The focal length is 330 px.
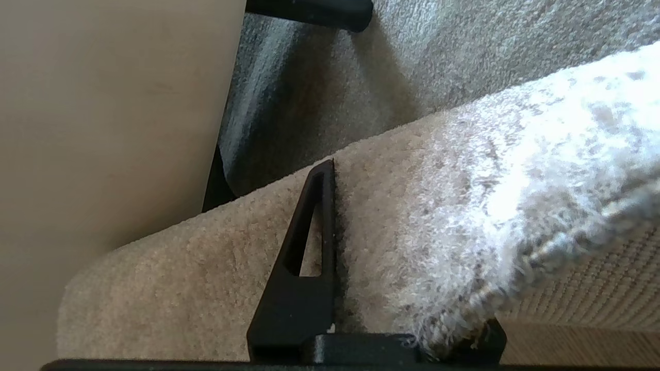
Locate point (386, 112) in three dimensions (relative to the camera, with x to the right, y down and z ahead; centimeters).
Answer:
(5.0, -6.9, 30.7)

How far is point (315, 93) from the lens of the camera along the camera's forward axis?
37.2 centimetres

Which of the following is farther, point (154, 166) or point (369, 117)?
point (369, 117)

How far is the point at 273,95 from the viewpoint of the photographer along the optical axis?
42.4cm

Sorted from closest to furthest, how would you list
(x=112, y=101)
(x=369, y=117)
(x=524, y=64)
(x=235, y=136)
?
(x=112, y=101) < (x=524, y=64) < (x=369, y=117) < (x=235, y=136)

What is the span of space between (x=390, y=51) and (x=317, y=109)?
4.08 inches

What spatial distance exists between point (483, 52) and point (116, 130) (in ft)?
0.828

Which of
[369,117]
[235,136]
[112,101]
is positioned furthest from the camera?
[235,136]

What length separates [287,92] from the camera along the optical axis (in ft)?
1.326

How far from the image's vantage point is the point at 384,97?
30.8 cm

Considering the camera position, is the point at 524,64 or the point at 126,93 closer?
the point at 126,93

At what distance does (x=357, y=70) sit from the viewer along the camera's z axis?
1.084 ft

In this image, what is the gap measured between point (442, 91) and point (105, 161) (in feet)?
0.802

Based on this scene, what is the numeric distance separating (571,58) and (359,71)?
0.177 m

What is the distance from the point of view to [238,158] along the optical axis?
481 millimetres

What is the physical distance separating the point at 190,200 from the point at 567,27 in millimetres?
285

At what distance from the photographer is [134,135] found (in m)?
0.198

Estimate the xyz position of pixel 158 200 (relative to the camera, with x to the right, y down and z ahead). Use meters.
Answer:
(-0.124, 0.010, 0.233)

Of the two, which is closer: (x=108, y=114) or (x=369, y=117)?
(x=108, y=114)

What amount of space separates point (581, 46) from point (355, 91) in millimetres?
185

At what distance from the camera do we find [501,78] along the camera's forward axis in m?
0.236

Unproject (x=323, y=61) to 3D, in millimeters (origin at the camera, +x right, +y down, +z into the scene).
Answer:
(-11, -137, 362)

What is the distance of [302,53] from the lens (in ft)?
1.261
